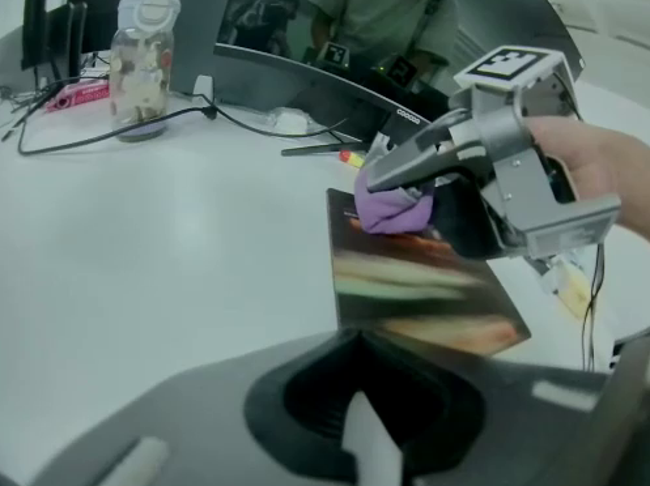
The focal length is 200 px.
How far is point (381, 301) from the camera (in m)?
0.139
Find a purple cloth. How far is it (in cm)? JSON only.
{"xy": [394, 212], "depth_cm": 17.7}
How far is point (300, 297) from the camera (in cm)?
12.0
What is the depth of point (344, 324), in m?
0.115
